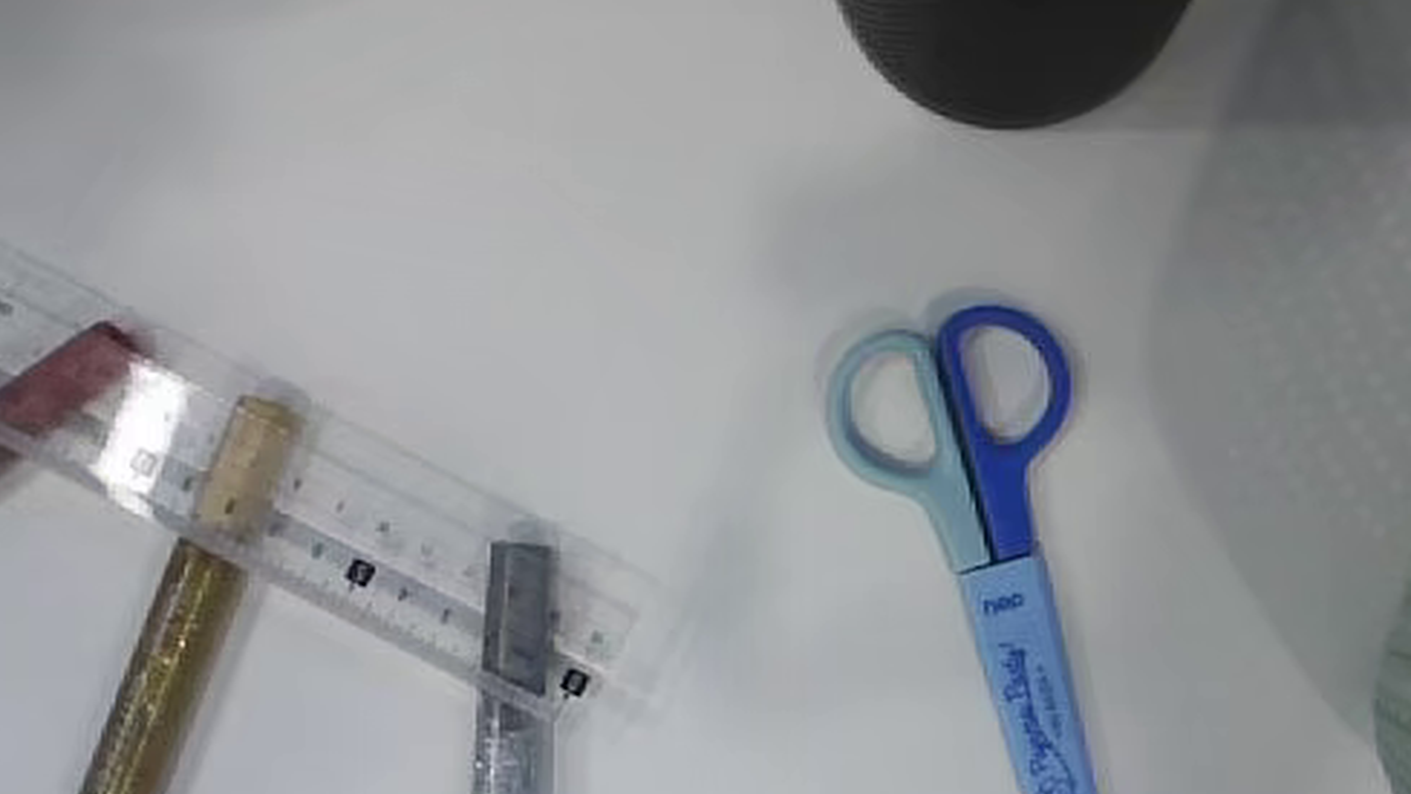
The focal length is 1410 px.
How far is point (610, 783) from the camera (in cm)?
31.2
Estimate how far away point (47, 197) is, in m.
0.309
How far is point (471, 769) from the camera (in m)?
0.312
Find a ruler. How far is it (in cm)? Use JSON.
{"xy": [382, 538], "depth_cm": 30.4}
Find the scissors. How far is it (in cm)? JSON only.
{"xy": [970, 486], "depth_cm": 30.4}
